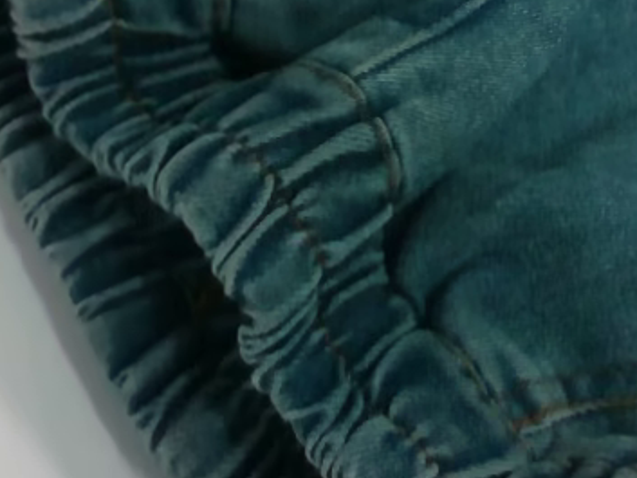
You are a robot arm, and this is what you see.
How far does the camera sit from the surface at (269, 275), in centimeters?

18.8

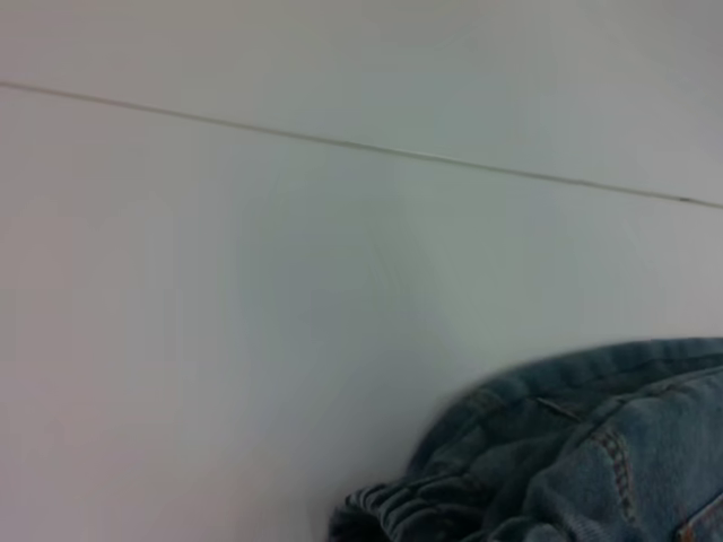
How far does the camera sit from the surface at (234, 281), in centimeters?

28.7

